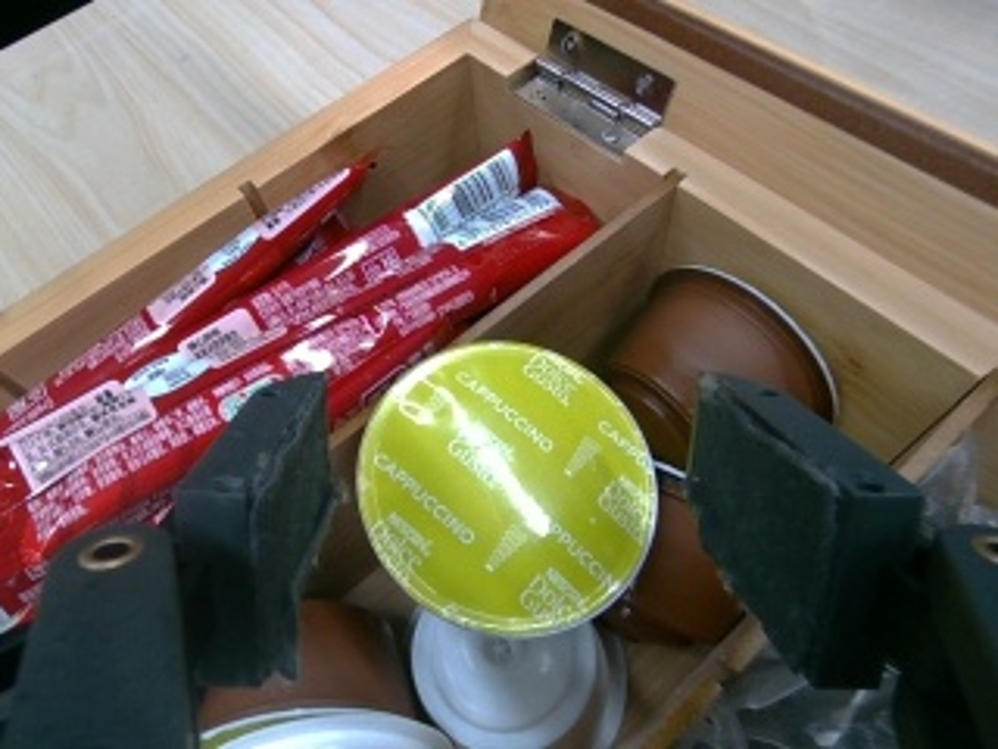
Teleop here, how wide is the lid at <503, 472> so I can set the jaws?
2.1 inches
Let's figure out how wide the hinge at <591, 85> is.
0.7 inches
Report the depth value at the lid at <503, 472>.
4.6 inches
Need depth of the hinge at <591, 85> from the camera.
6.4 inches
